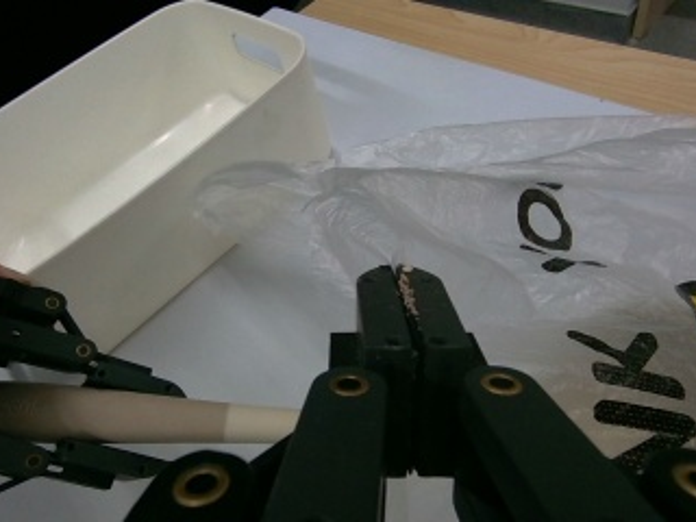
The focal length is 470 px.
Prompt: For point x=433, y=418 and point x=460, y=140, which is farther from the camera?
Response: Point x=460, y=140 is further away.

Prompt: Kindly provide the distance between point x=460, y=140 and the plastic bag @ x=583, y=218. Round it.
Response: The distance is about 11 centimeters.

Prompt: Determine the additional camera distance of point x=453, y=68 over the plastic bag @ x=583, y=218. Round it.
Response: Something like 14 centimeters.

Prompt: 22 centimeters: is point x=255, y=31 farther than that from the camera? (Y/N)
Response: Y.

Prompt: Looking at this photo, what's the depth of point x=103, y=151? Round it.
Response: I'd estimate 43 centimeters.

